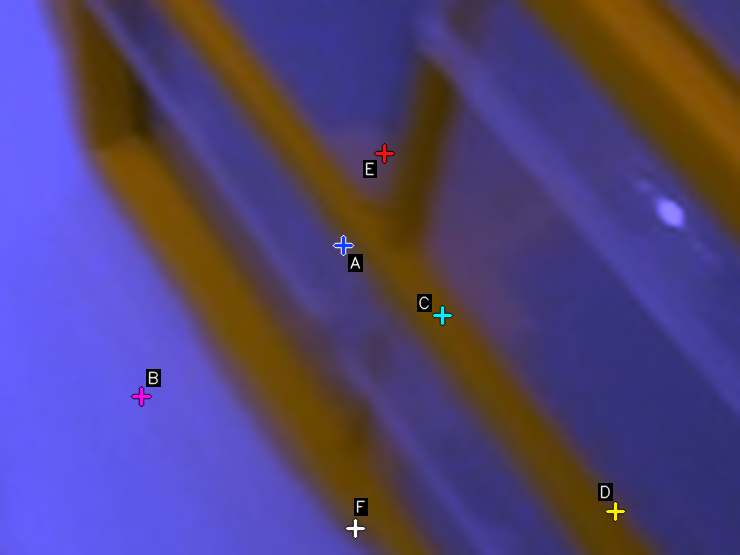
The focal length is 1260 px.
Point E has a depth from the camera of 23.8 centimeters.
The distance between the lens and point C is 24.8 centimeters.
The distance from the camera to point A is 26.4 centimeters.
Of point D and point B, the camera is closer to point D.
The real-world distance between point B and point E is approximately 15.3 centimeters.
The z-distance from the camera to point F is 34.5 centimeters.
